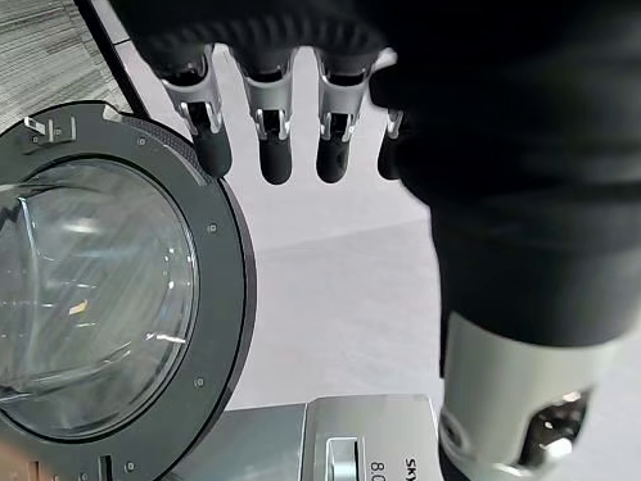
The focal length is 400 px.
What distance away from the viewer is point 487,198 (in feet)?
0.22

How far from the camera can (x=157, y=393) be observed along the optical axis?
1.382 ft

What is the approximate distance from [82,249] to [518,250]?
0.48 meters

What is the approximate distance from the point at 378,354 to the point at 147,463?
0.79m

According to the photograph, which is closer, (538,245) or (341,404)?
(538,245)

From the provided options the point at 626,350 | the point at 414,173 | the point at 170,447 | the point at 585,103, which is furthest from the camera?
the point at 626,350

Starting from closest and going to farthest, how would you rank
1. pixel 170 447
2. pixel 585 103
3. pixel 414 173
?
pixel 585 103 → pixel 414 173 → pixel 170 447

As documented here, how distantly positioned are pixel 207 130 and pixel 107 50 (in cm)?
125.8

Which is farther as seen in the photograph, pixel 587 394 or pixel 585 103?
pixel 587 394

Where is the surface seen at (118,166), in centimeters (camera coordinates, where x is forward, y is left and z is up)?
(46.1, 22.9, 8.4)

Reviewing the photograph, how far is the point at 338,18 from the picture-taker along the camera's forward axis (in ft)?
0.23

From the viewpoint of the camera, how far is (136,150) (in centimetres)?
46.0

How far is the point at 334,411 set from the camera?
1.432 ft

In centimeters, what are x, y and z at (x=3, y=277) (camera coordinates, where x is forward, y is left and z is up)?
(43.0, 33.9, -4.0)

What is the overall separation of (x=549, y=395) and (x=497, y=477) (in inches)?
1.24

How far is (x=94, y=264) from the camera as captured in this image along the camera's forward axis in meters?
0.45

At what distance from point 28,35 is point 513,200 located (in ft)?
4.00

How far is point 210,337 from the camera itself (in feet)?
1.38

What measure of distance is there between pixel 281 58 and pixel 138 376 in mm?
428

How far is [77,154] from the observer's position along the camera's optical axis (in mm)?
467

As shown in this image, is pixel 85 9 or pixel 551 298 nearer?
pixel 551 298

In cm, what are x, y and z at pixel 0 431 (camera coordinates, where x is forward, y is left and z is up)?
(43.9, 35.7, -21.4)

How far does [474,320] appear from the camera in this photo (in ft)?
0.27
